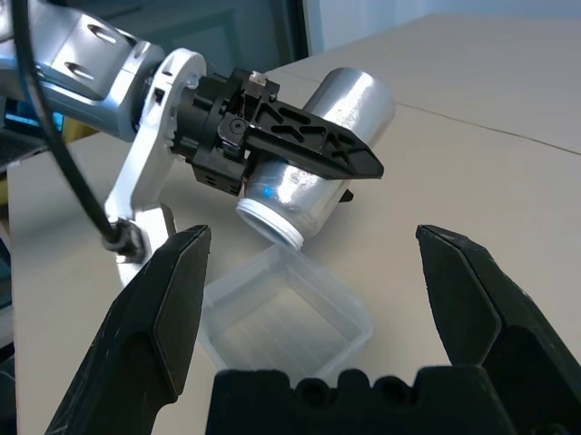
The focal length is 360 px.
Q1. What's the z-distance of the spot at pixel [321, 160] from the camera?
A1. The distance between the lens and the spot at pixel [321, 160] is 0.204 meters.

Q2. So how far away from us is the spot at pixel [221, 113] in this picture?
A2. The spot at pixel [221, 113] has a depth from the camera of 0.204 meters.

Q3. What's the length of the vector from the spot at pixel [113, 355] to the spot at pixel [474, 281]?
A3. The distance of the spot at pixel [113, 355] from the spot at pixel [474, 281] is about 0.085 meters.

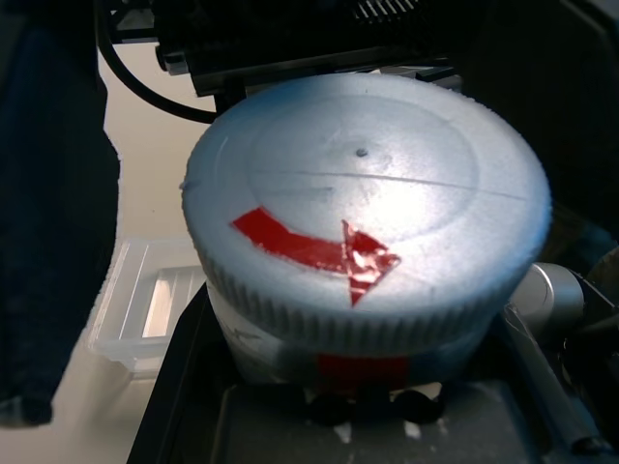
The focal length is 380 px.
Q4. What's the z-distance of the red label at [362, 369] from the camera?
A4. The distance between the lens and the red label at [362, 369] is 0.064 meters.

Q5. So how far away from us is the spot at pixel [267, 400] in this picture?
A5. The spot at pixel [267, 400] has a depth from the camera of 0.065 meters.

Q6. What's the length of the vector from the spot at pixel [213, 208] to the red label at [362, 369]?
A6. The distance of the spot at pixel [213, 208] from the red label at [362, 369] is about 0.036 meters.

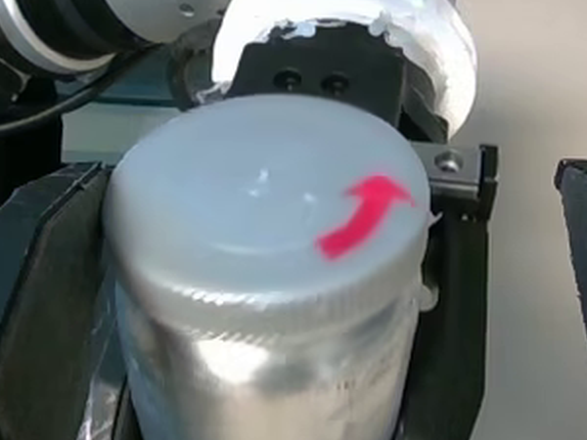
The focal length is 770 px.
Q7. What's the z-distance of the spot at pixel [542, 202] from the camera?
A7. The distance between the lens and the spot at pixel [542, 202] is 0.427 meters.

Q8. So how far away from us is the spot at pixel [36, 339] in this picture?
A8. The spot at pixel [36, 339] has a depth from the camera of 0.091 meters.

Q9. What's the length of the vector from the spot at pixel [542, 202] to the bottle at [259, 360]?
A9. The distance of the spot at pixel [542, 202] from the bottle at [259, 360] is about 0.347 meters.

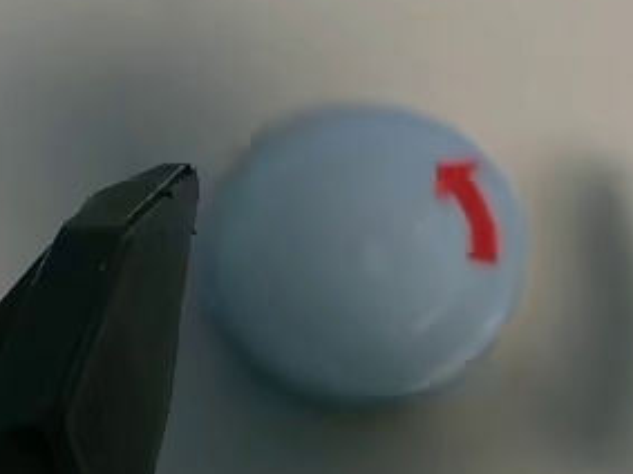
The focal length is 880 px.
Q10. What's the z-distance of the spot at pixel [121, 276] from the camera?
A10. The distance between the lens and the spot at pixel [121, 276] is 0.100 meters.

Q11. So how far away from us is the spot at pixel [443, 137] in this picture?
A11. The spot at pixel [443, 137] has a depth from the camera of 0.158 meters.

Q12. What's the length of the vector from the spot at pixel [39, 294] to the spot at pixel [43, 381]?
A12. The distance of the spot at pixel [39, 294] from the spot at pixel [43, 381] is about 0.013 meters.

